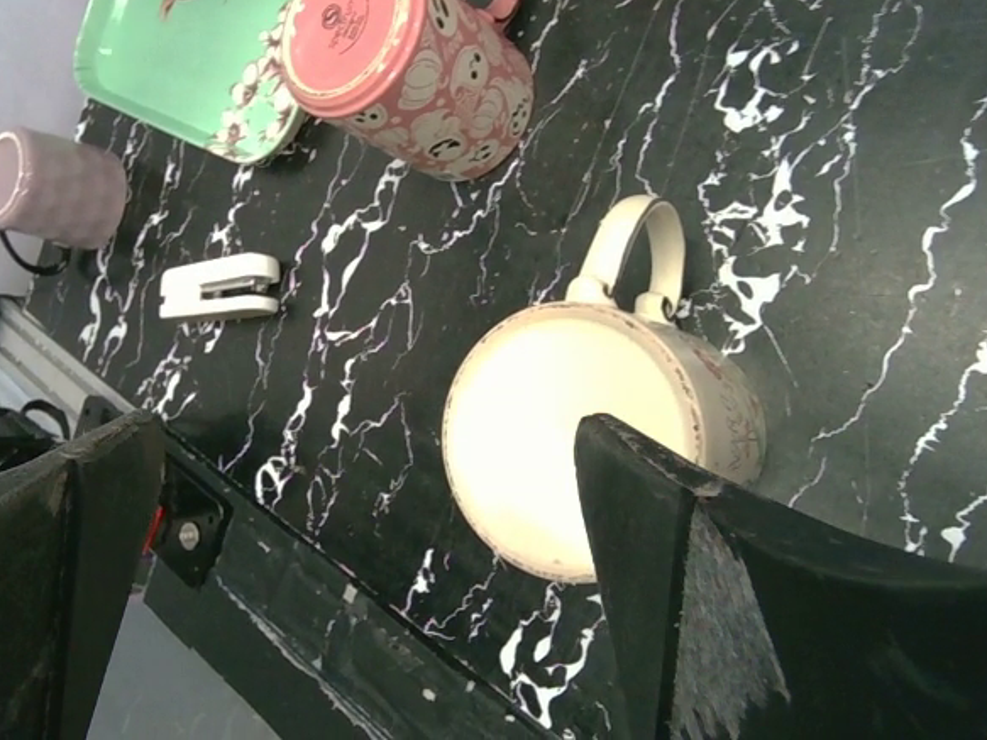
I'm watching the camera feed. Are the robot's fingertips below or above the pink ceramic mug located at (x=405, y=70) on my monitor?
Below.

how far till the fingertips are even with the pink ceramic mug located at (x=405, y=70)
21.8 cm.

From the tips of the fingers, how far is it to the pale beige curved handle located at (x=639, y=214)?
18.4 cm.

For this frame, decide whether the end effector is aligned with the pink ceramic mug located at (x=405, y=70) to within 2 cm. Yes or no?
No.

